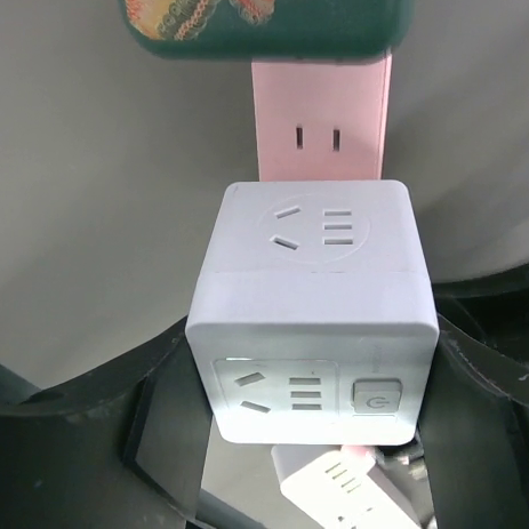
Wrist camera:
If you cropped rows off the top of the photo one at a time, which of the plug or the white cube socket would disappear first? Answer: The plug
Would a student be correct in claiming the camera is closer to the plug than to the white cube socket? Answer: No
